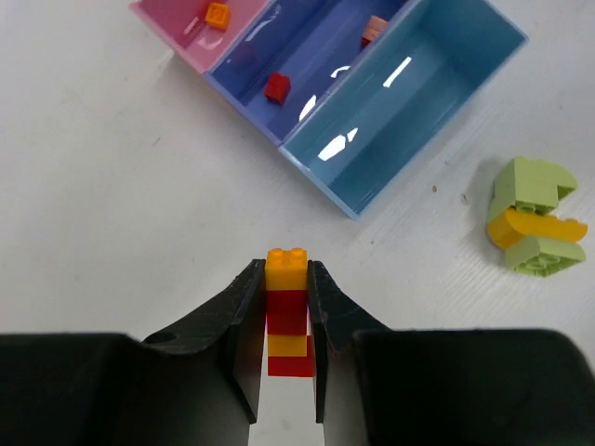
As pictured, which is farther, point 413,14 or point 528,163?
point 528,163

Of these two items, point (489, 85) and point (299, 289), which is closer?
point (299, 289)

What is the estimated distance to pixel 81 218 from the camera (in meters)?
0.343

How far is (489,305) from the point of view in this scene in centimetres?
31.4

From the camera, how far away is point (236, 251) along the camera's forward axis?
1.087 feet

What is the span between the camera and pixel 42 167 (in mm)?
344

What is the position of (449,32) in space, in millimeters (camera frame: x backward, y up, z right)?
(-285, 155, 118)

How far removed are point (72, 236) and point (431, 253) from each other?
33.4cm

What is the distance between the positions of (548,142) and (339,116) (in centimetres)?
17.9

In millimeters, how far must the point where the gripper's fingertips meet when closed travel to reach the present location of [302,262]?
14

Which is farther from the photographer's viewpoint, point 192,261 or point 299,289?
point 192,261

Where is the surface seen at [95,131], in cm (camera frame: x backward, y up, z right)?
(-33.9, 9.1, -19.2)

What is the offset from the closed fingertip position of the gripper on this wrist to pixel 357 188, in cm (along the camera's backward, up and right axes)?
(-16.7, 5.1, 5.6)

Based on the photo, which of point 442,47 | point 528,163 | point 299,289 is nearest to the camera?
point 299,289

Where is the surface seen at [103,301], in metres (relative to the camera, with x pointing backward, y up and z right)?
(-0.344, -0.070, -0.187)

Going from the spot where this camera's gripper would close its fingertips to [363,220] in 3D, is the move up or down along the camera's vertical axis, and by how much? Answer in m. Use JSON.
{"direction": "up", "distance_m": 0.023}

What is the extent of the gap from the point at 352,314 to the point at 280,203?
0.246 meters

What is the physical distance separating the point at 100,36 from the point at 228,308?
0.354 m

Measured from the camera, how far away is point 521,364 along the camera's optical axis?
3.2 centimetres

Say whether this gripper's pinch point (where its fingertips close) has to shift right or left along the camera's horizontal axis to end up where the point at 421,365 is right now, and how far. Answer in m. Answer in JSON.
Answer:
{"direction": "right", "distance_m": 0.017}

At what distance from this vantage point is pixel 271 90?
0.305 meters

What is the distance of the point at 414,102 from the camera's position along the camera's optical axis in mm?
310

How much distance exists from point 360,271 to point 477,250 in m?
0.103

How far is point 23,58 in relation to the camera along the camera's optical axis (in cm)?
34.2

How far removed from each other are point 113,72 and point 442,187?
0.317m

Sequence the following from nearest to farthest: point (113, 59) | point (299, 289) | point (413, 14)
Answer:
point (299, 289) < point (413, 14) < point (113, 59)

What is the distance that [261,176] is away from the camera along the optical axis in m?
0.327
